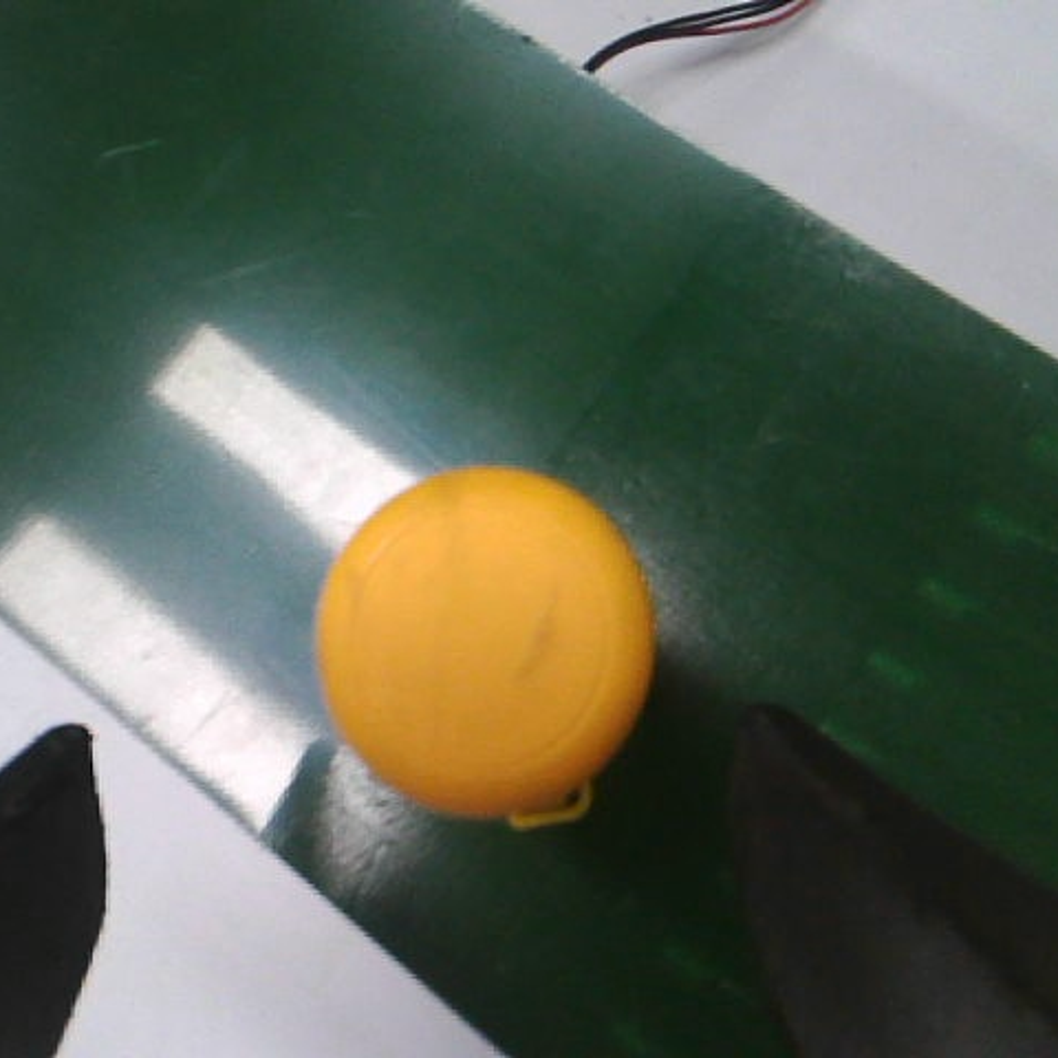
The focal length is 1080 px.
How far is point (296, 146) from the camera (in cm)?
21.6
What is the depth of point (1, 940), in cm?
8.8
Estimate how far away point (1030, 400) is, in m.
0.185
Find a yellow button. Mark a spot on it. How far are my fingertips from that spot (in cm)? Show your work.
Where the fingertips would meet: at (437, 801), depth ~ 11.7 cm
Yellow button: at (488, 622), depth ~ 12.0 cm
Forward = object depth - fingertip depth = 12.0 - 11.7 = 0.3 cm
Right of the fingertips ~ 0.6 cm
Down from the fingertips ~ -1.9 cm
Total distance = sqrt(forward**2 + right**2 + down**2) = sqrt(0.3**2 + 0.6**2 + (-1.9)**2) = 2.0 cm
